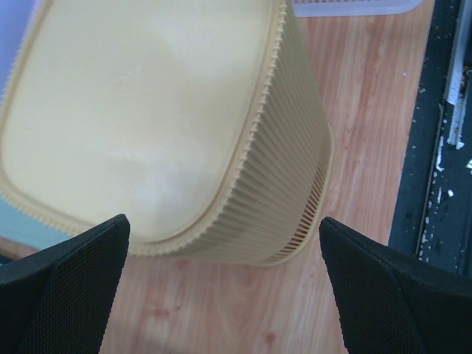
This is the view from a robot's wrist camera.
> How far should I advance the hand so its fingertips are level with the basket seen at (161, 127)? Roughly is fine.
6cm.
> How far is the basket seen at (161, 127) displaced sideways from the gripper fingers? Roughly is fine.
4cm to the left.
